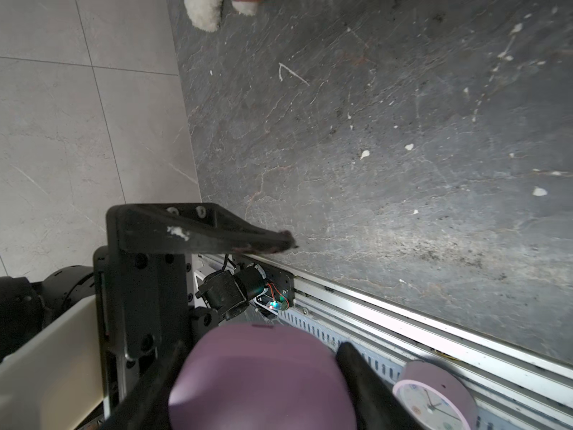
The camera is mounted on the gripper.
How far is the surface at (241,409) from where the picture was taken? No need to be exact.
Maybe 7 cm.

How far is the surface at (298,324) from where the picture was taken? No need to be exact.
Maybe 50 cm.

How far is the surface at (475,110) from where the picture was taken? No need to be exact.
Maybe 25 cm.

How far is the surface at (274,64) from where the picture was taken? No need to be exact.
Maybe 39 cm.

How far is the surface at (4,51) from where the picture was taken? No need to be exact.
Maybe 42 cm.

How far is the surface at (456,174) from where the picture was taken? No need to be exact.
Maybe 27 cm.

